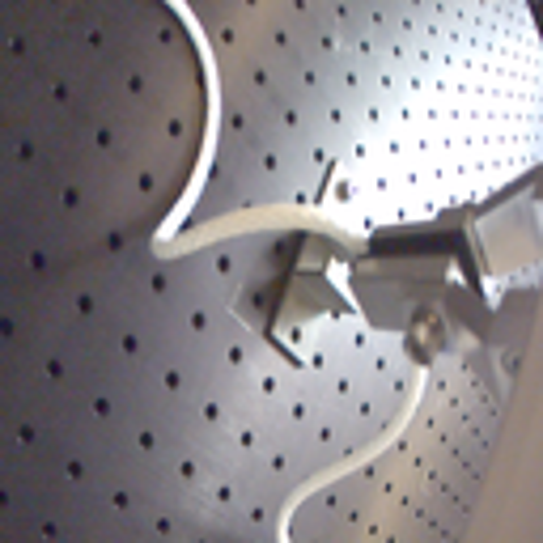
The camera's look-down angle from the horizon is 55 deg.
